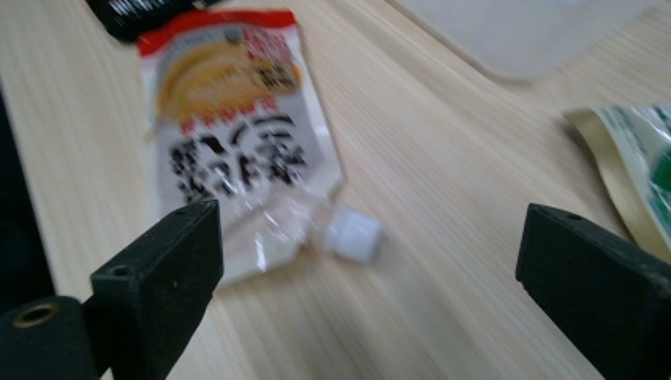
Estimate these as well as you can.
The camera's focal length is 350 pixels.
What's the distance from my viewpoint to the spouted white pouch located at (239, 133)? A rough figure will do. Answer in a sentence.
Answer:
Relative to the camera, the spouted white pouch located at (239, 133) sits at a depth of 15 cm.
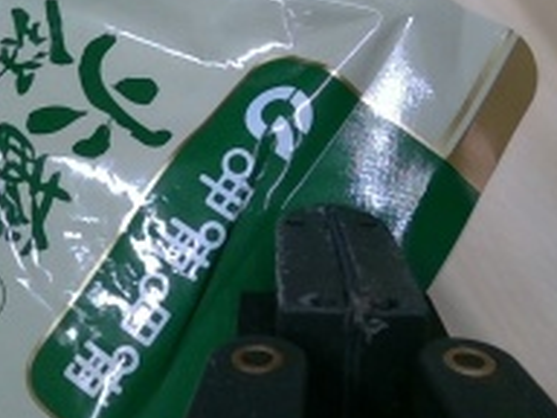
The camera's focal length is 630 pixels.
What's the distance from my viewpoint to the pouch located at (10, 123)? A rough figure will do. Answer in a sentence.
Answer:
Relative to the camera, the pouch located at (10, 123) sits at a depth of 9 cm.
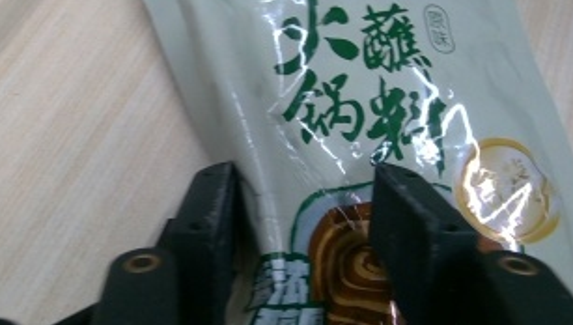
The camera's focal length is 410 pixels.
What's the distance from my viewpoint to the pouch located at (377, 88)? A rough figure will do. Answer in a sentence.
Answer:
Relative to the camera, the pouch located at (377, 88) sits at a depth of 11 cm.
